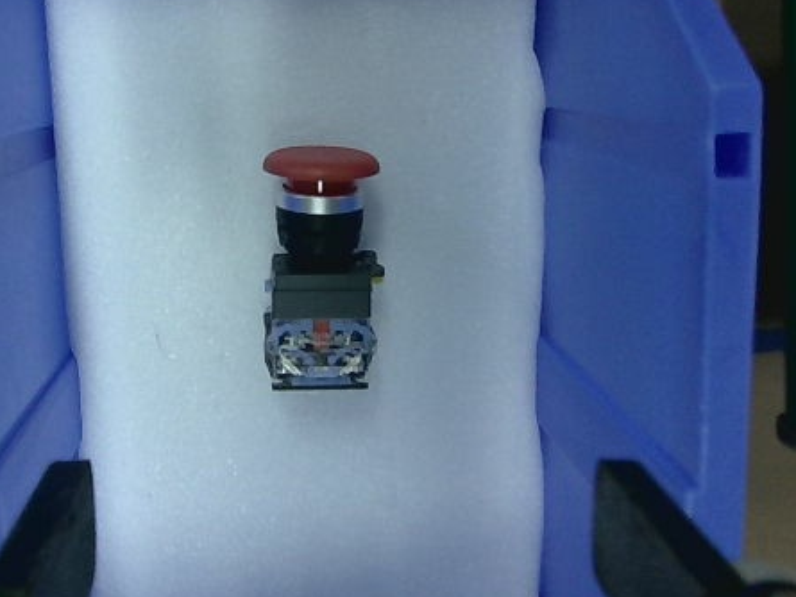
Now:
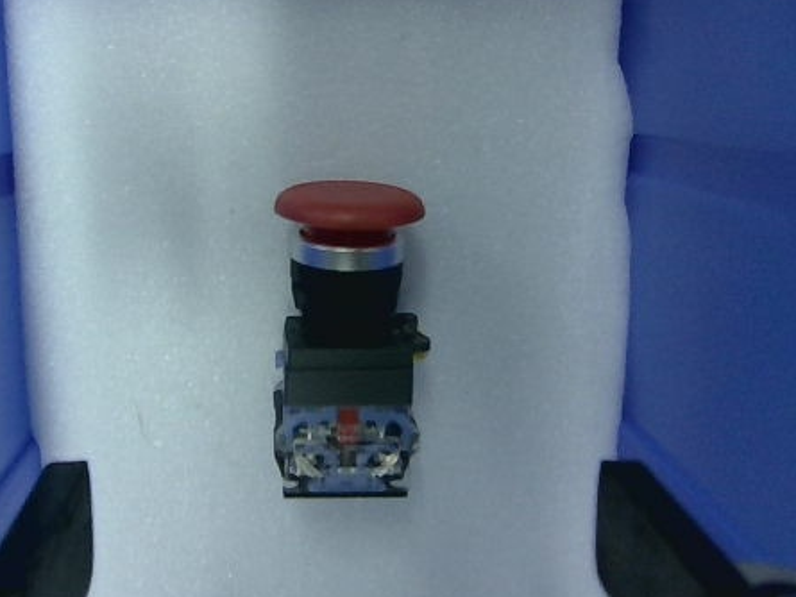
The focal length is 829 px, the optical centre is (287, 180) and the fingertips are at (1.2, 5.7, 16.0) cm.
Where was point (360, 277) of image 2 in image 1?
[330, 219]
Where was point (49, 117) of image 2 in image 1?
[83, 95]
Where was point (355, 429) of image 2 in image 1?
[327, 337]
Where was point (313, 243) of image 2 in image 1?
[294, 194]
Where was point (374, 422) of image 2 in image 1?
[342, 331]
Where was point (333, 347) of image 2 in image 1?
[309, 274]
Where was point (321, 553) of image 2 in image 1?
[302, 438]
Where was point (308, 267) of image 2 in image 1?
[290, 212]
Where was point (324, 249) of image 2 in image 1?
[302, 197]
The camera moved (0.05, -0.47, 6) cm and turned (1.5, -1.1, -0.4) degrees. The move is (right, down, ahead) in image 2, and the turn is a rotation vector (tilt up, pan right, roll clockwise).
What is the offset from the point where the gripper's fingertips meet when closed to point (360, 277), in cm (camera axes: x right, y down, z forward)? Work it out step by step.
Same point in image 1: (330, 219)
Lens distortion: small
With the camera's turn undone = (330, 219) rotated by (-1.5, 1.1, 0.4) degrees = (346, 241)
Shift in y = 241 − 277 = -36 px
Pixels from centre = 241 − 180 = 61 px
Depth = (focal length × move down − pixels from centre × move ahead) / shift = (829 × (-0.47) − 61 × 6) / (-36) = (-389.63 − 366) / (-36) = -755.63 / (-36) = 21.0 cm
Right of the camera = (x − centre x) × depth / focal length = (360 − 287) × 21.0 / 829 = 1.8 cm
Down from the camera = (y − centre y) × depth / focal length = (277 − 180) × 21.0 / 829 = 2.5 cm
From the fingertips = (right, down, depth) − fingertips = (1.8, 2.5, 21.0) − (1.2, 5.7, 16.0) = (0.6, -3.2, 5.0) cm
Is that point where the fingertips would close? no
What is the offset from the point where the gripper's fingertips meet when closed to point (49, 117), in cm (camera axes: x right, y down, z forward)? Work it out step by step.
Same point in image 1: (83, 95)
Lens distortion: small
With the camera's turn undone = (83, 95) rotated by (-1.5, 1.1, 0.4) degrees = (101, 116)
Shift in x = 101 − 49 = 52 px
Pixels from centre = 101 − 287 = -186 px
Depth = (focal length × move right − pixels from centre × move ahead) / shift = (829 × 0.05 − (-186) × 6) / 52 = (41.45 − (-1116)) / 52 = 1157.45 / 52 = 22.3 cm
Right of the camera = (x − centre x) × depth / focal length = (49 − 287) × 22.3 / 829 = -6.4 cm
Down from the camera = (y − centre y) × depth / focal length = (117 − 180) × 22.3 / 829 = -1.7 cm
From the fingertips = (right, down, depth) − fingertips = (-6.4, -1.7, 22.3) − (1.2, 5.7, 16.0) = (-7.6, -7.4, 6.3) cm
Is that point where the fingertips would close? no
